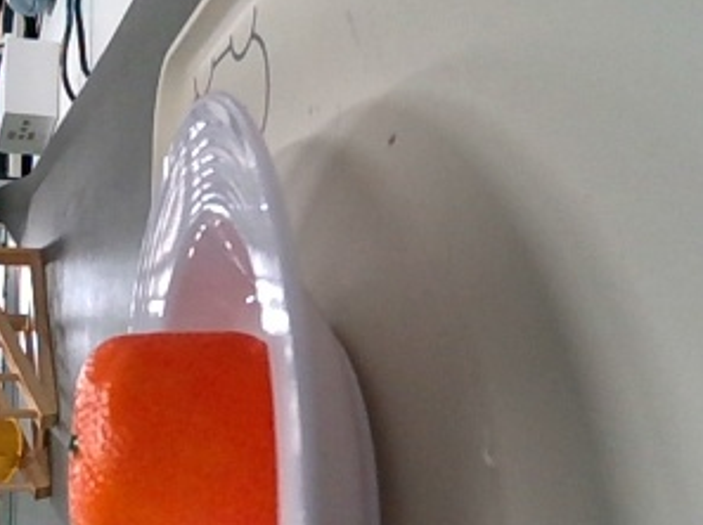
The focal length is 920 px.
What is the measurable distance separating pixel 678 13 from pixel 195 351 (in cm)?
13.2

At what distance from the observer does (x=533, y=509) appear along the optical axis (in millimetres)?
156

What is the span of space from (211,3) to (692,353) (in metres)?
0.26

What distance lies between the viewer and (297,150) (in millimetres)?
272

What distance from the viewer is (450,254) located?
0.19m

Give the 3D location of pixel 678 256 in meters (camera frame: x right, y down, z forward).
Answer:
(0.044, -0.001, 0.130)

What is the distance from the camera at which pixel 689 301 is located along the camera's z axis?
127 mm

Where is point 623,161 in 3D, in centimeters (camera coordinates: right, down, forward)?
(4.0, -1.5, 14.1)

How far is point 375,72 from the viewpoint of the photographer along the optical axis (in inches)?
8.85

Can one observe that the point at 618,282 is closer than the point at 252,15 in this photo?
Yes

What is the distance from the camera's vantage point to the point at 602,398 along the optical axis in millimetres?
142

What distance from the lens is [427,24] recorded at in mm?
202

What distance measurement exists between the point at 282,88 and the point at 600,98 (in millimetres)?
153

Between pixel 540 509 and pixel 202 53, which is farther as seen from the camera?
pixel 202 53

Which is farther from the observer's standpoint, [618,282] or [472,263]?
[472,263]

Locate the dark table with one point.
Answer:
[100,91]

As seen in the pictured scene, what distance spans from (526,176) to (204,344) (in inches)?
3.71

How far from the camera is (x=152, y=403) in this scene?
0.677ft
